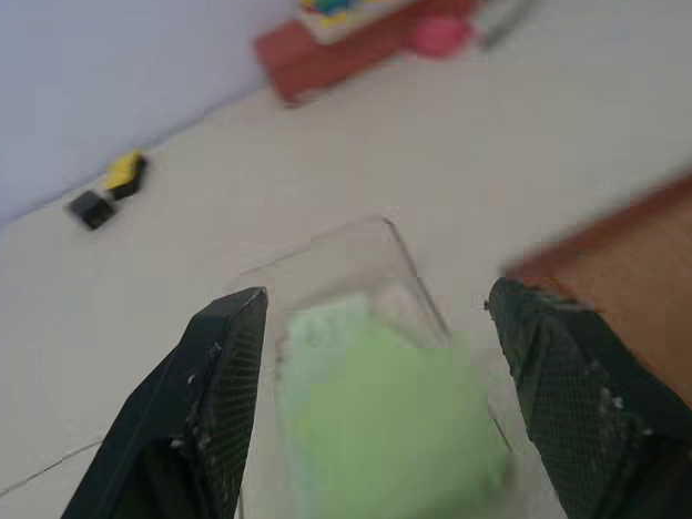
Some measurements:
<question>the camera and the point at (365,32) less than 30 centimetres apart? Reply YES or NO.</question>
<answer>NO</answer>
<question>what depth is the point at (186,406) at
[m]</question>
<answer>roughly 0.062 metres</answer>
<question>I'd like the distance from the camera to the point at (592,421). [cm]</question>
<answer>roughly 6.4 centimetres</answer>
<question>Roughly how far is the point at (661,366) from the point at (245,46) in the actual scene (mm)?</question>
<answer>roughly 563 millimetres</answer>
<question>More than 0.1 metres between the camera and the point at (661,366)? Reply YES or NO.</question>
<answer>YES</answer>
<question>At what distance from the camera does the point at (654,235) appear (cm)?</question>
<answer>roughly 22.1 centimetres</answer>
